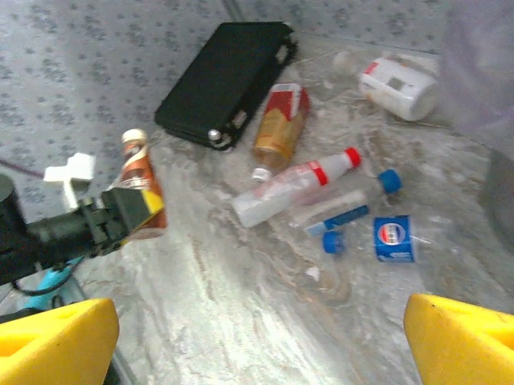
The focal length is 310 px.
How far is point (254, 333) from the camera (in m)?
0.437
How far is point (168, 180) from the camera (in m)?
0.657
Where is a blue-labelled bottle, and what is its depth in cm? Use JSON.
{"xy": [347, 200], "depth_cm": 42.0}
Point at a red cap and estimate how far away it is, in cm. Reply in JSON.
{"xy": [352, 152], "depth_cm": 47.1}
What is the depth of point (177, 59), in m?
0.768
